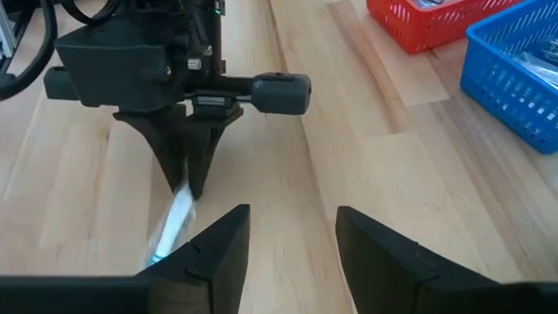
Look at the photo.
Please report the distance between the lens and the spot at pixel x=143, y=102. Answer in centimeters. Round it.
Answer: About 17 cm.
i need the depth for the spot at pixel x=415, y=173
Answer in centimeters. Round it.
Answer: Depth: 24 cm.
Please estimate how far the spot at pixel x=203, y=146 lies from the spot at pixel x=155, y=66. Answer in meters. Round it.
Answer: About 0.08 m.
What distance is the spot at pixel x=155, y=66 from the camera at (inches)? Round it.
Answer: Estimated at 6 in.
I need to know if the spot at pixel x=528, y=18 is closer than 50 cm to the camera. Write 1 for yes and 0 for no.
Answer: 1
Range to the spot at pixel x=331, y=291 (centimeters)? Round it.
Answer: The spot at pixel x=331, y=291 sits about 20 cm away.
